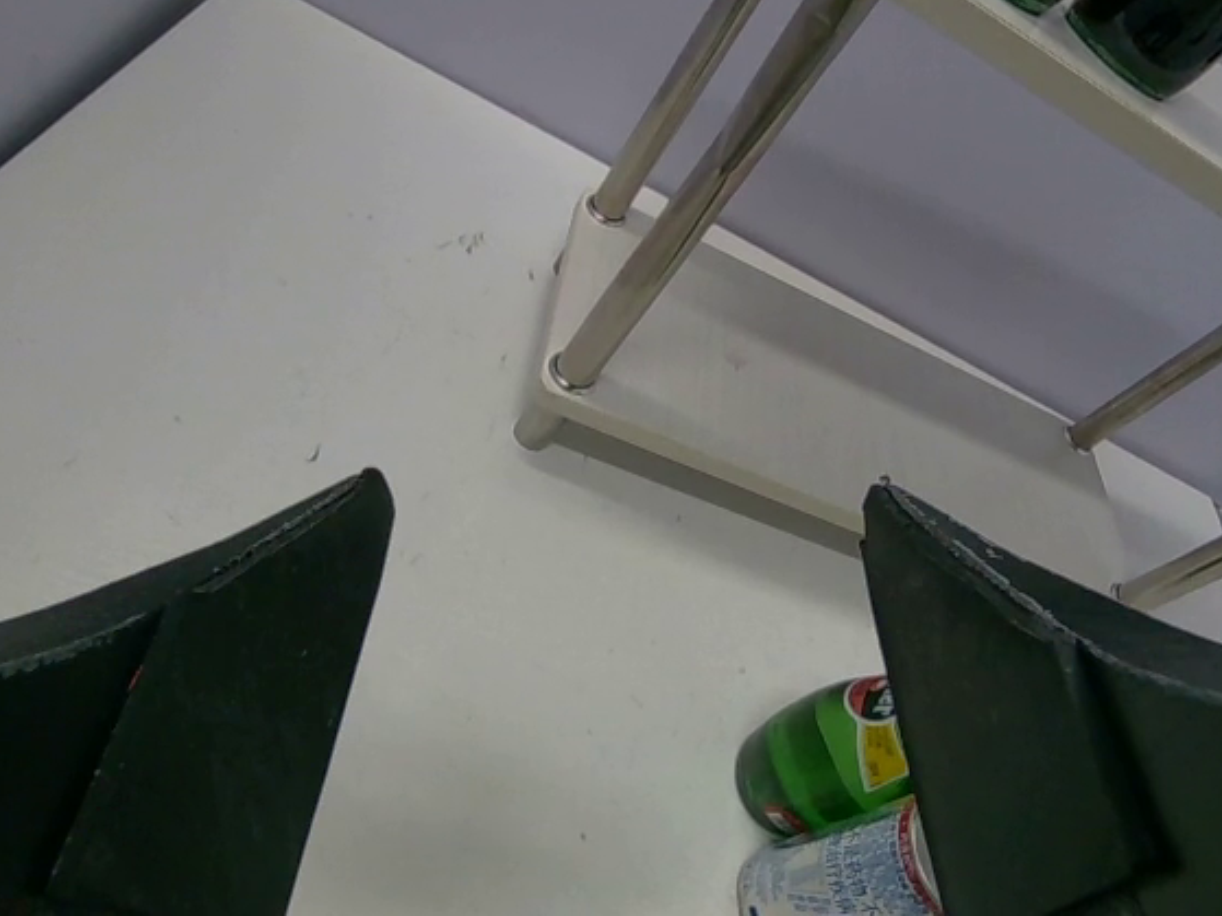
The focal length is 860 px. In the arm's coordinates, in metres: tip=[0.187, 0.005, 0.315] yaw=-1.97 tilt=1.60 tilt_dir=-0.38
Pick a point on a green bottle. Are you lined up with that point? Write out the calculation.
Green bottle: pixel (823, 764)
Going straight down, the gripper lands at: (286, 864)
Offset right in the image ≈ 0.228 m
Offset up in the image ≈ 0.059 m
Image right, in the arm's axes = (cos(yaw), sin(yaw)) = (cos(-1.97), sin(-1.97)) = (-0.389, -0.921)
Image up, in the arm's axes = (-sin(yaw), cos(yaw)) = (0.921, -0.389)
Move = offset right × image right + offset up × image up = 0.228 × (-0.389, -0.921) + 0.059 × (0.921, -0.389) = (-0.034, -0.233) m
Goal = tip + move = (0.187, 0.005) + (-0.034, -0.233) = (0.153, -0.228) m
Length of the move = √((-0.034)² + (-0.233)²) = 0.235 m
Lined up (within 0.02 m)? 0.235 ≥ 0.02, so no
